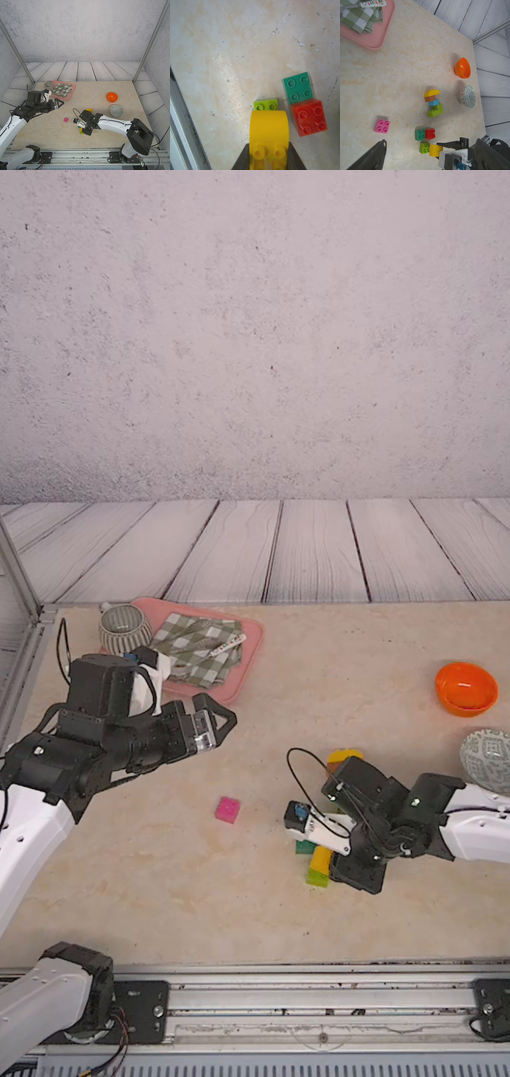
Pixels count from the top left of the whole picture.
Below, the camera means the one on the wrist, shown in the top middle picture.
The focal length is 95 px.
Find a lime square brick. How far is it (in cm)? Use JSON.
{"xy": [266, 104], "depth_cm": 12.0}
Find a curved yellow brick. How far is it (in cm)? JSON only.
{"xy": [269, 127], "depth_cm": 7.2}
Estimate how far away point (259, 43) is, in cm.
13.5
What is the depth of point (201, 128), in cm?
14.9
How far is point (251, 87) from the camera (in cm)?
14.0
